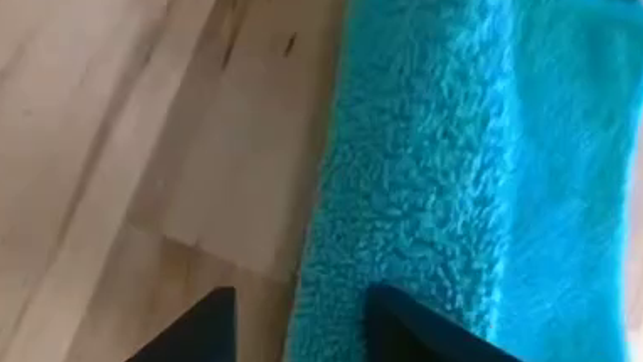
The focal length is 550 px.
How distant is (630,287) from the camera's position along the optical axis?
0.20m

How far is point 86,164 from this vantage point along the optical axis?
4.49 inches

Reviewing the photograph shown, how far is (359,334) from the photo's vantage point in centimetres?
11.2

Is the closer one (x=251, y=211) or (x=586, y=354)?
(x=251, y=211)

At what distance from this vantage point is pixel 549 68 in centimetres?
17.7

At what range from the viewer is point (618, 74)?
0.19 meters

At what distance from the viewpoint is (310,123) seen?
143 mm

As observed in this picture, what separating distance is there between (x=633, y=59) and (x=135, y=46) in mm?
160

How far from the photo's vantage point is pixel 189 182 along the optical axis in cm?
12.5

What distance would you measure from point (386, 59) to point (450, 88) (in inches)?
0.65

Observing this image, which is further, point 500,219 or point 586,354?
point 586,354

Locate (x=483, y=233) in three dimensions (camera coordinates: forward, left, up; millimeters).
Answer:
(121, -34, -11)

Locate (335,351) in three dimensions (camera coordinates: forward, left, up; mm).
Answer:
(112, -3, -35)

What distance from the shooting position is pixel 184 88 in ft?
0.42

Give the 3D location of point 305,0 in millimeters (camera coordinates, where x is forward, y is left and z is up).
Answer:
(145, 5, 47)

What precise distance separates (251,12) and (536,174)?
96 mm

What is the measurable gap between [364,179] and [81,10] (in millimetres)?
73

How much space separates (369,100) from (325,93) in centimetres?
1.9

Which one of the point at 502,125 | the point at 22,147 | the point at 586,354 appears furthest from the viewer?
the point at 586,354

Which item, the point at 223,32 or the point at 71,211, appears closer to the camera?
the point at 71,211

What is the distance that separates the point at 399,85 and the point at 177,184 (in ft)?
0.18

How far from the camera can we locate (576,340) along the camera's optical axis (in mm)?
169

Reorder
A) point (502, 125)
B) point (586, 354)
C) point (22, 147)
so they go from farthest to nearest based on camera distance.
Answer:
point (586, 354) > point (502, 125) > point (22, 147)
